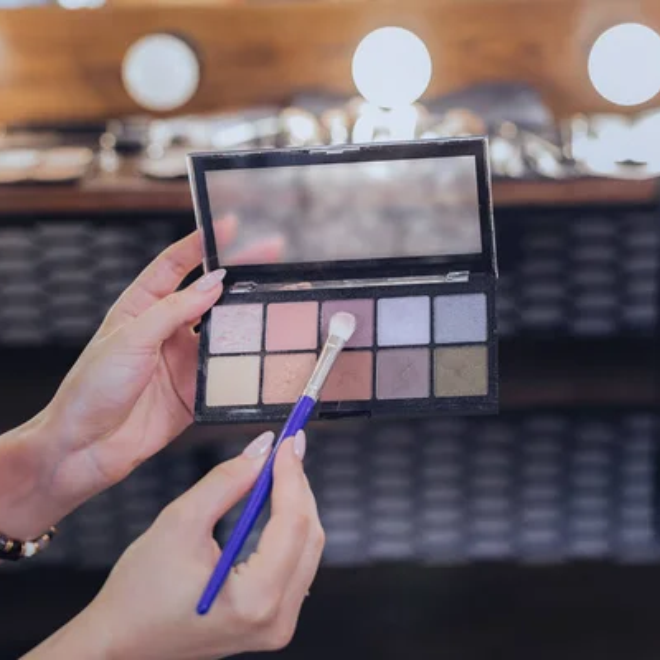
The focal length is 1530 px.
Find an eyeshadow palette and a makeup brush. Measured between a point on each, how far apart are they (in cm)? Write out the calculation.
Eyeshadow palette: pixel (345, 274), depth ≈ 76.1 cm
Makeup brush: pixel (266, 477), depth ≈ 65.3 cm
Offset across the image ≈ 9.5 cm
Depth offset = 76.1 - 65.3 = 10.8 cm
Distance = √(offset across the image² + depth offset²) = √(9.5² + 10.8²) = 14.4 cm
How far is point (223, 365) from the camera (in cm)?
72.7
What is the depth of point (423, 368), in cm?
73.2
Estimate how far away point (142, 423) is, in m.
0.754
